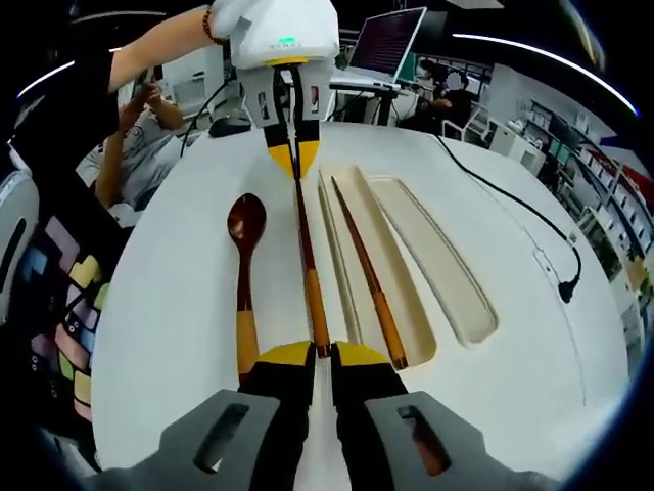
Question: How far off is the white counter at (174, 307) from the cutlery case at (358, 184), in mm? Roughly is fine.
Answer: 243 mm

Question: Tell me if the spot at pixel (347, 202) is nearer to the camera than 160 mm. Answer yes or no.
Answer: no

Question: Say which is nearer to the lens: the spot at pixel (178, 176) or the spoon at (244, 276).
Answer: the spoon at (244, 276)

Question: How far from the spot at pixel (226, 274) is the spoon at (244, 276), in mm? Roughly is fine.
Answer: 22 mm

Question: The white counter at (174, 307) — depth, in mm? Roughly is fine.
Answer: 141 mm

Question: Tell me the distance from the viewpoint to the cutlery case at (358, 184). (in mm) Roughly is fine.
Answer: 263 mm

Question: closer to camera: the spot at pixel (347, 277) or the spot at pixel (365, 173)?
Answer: the spot at pixel (347, 277)

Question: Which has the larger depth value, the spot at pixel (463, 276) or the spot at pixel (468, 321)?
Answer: the spot at pixel (463, 276)

